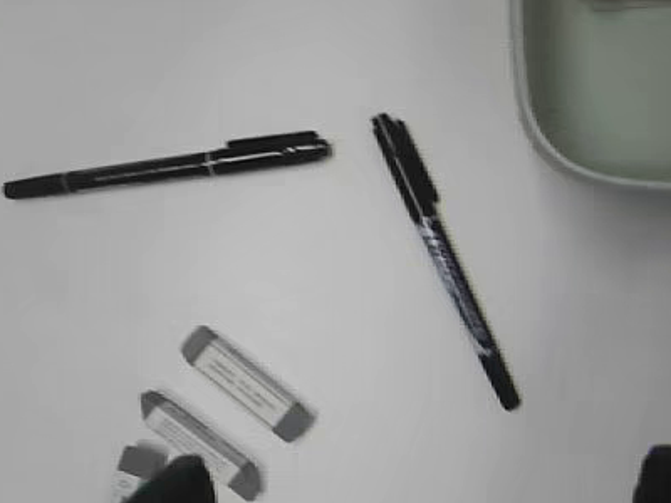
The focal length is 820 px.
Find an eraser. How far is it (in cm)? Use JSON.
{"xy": [225, 366], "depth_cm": 35.5}
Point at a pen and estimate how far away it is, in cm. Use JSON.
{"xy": [420, 193], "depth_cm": 34.9}
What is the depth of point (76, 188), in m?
0.356
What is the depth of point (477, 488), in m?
0.368
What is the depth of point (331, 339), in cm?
36.4
